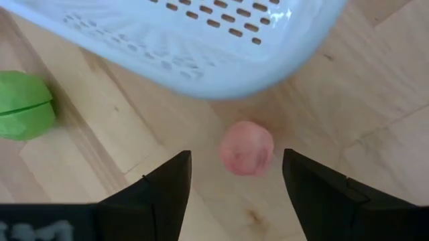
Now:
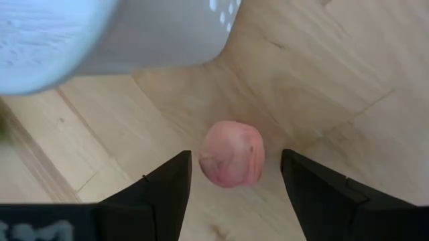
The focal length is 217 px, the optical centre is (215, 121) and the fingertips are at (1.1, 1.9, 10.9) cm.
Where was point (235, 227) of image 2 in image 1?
[271, 213]
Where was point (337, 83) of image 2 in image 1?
[379, 93]
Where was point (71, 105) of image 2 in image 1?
[127, 96]
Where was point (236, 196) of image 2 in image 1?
[272, 183]
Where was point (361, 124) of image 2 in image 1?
[397, 130]
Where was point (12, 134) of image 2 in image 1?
[67, 119]
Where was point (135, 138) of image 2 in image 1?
[184, 129]
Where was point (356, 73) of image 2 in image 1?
[398, 86]
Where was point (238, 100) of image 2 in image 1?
[287, 103]
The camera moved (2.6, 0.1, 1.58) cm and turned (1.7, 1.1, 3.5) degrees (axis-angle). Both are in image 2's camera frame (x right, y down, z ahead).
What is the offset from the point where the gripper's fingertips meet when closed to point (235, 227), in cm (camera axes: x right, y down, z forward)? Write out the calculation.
In image 1: (271, 213)
Lens distortion: small
Corrected for the turn = (271, 213) rotated by (-1.7, -1.1, -3.5) degrees = (273, 217)
Disparity in x = 273 − 235 = 38 px
Pixels from centre = 273 − 215 = 58 px
Depth = (focal length × move right − pixels from centre × move ahead) ÷ disparity = (217 × 2.6 − 58 × 1.58) ÷ 38 = (564.2 − 91.64) ÷ 38 = 472.56 ÷ 38 = 12.4 cm
Right of the camera = (x − centre x) × depth ÷ focal length = (235 − 215) × 12.4 ÷ 217 = 1.1 cm
Down from the camera = (y − centre y) × depth ÷ focal length = (227 − 121) × 12.4 ÷ 217 = 6.1 cm
Offset = (right, down, depth) − fingertips = (1.1, 6.1, 12.4) − (1.1, 1.9, 10.9) = (0.0, 4.2, 1.5) cm
Between the fingers? no
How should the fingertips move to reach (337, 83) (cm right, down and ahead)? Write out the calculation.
In image 1: (379, 93)
Lens distortion: small
Corrected for the turn = (379, 93) rotated by (-1.7, -1.1, -3.5) degrees = (370, 90)
Disparity in x = 370 − 337 = 33 px
Pixels from centre = 370 − 215 = 155 px
Depth = (focal length × move right − pixels from centre × move ahead) ÷ disparity = (217 × 2.6 − 155 × 1.58) ÷ 33 = (564.2 − 244.9) ÷ 33 = 319.3 ÷ 33 = 9.7 cm
Right of the camera = (x − centre x) × depth ÷ focal length = (337 − 215) × 9.7 ÷ 217 = 5.5 cm
Down from the camera = (y − centre y) × depth ÷ focal length = (83 − 121) × 9.7 ÷ 217 = -1.7 cm
Offset = (right, down, depth) − fingertips = (5.5, -1.7, 9.7) − (1.1, 1.9, 10.9) = (4.4, -3.6, -1.2) cm
Between the fingers? no
